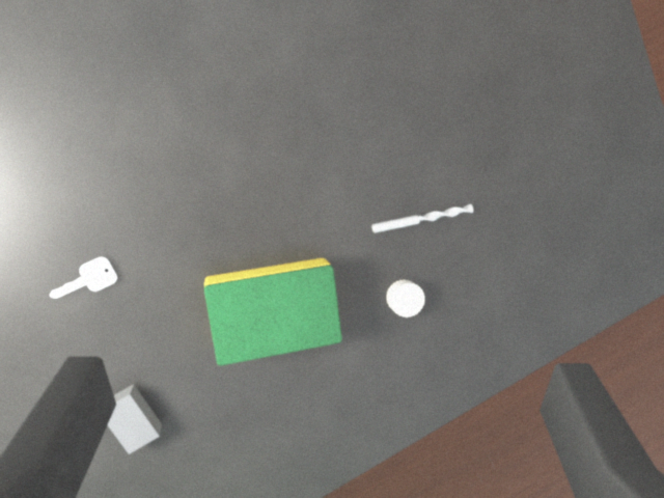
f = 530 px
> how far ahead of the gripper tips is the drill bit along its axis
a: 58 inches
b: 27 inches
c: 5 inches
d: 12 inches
d
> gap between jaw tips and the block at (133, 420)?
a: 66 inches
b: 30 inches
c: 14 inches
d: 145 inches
c
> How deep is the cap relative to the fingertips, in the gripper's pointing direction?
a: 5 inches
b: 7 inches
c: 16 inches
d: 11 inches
d
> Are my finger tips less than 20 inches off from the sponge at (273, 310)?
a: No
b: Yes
b
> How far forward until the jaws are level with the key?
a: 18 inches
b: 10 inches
b
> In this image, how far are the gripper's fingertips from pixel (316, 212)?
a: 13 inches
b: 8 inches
a
